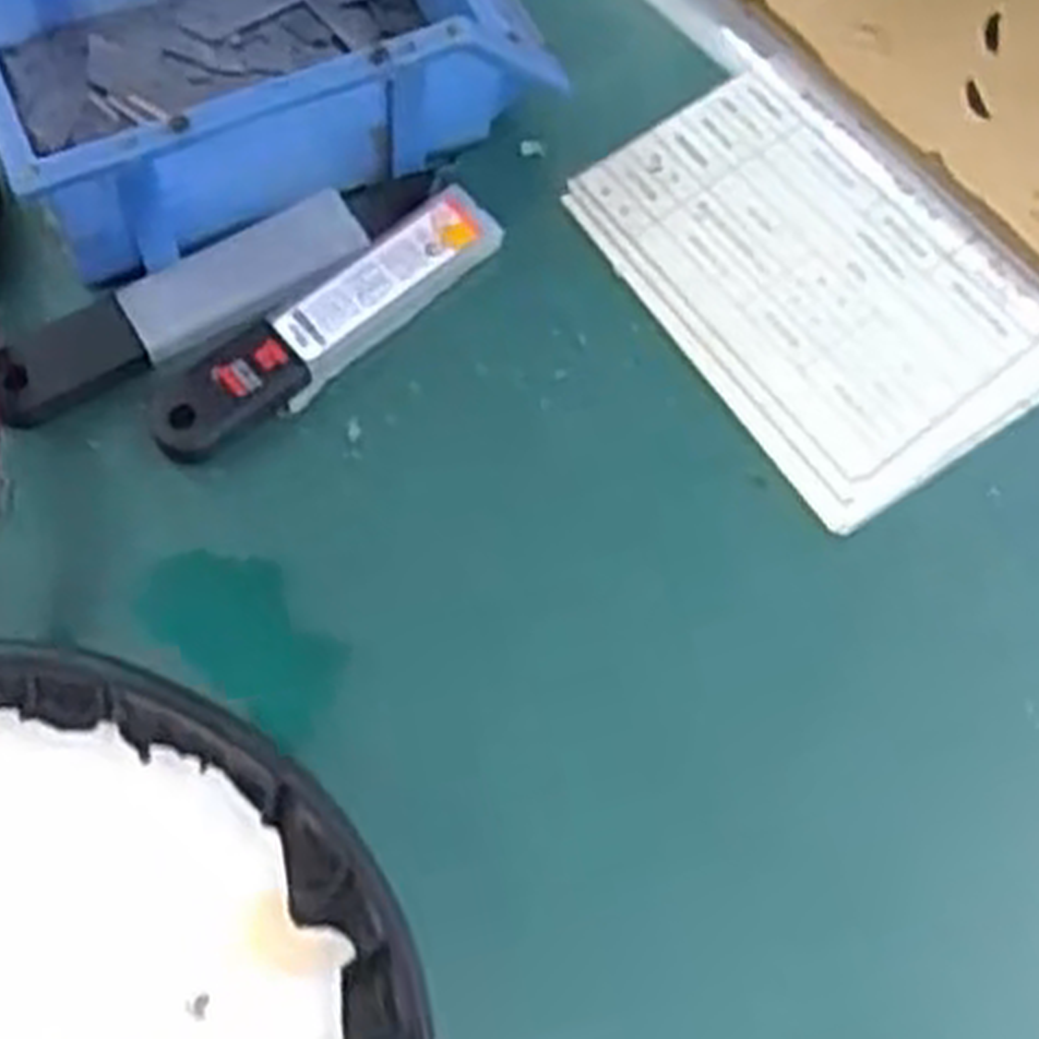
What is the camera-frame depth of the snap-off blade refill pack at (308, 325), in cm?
47.7
